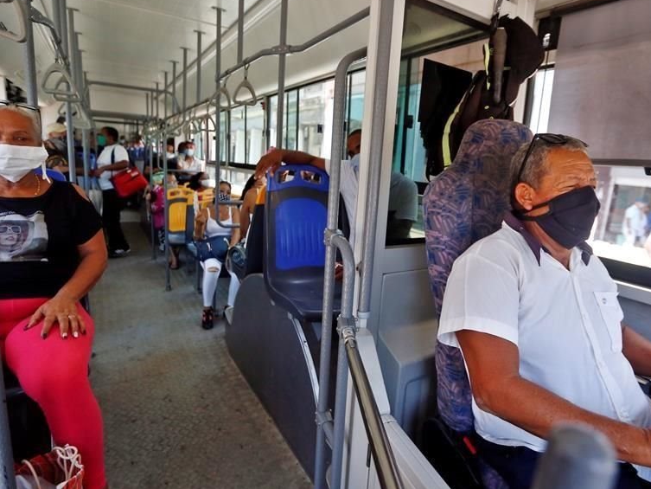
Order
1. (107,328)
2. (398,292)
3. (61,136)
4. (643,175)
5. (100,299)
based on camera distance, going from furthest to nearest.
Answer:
1. (61,136)
2. (100,299)
3. (107,328)
4. (643,175)
5. (398,292)

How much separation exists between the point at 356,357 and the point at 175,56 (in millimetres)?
6811

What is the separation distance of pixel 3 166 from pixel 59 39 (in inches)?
71.4

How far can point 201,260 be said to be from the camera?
146 inches

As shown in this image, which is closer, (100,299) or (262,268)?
(262,268)

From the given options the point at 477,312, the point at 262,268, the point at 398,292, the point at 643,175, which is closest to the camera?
the point at 477,312

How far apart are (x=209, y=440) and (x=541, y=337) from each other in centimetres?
158

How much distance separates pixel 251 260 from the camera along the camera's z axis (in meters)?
2.40

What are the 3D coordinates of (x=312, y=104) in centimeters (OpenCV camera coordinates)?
(-16, -183, 562)

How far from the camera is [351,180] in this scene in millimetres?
1997

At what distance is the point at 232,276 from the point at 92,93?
34.5 feet

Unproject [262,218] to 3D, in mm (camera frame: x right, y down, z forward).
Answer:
(-332, -137, 2292)

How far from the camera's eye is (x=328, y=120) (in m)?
5.20

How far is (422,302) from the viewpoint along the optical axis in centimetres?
155

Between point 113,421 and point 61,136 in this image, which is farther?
point 61,136

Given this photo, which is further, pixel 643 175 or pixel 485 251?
pixel 643 175

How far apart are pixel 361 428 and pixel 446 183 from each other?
2.51 feet

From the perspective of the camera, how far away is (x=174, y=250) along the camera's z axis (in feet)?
15.8

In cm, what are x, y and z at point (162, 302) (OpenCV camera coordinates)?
(-141, 50, 377)

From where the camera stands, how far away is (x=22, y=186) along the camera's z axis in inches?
58.9

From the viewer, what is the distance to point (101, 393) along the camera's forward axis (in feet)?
7.63

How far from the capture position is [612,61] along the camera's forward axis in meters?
1.69

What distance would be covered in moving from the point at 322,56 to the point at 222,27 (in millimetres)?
1203
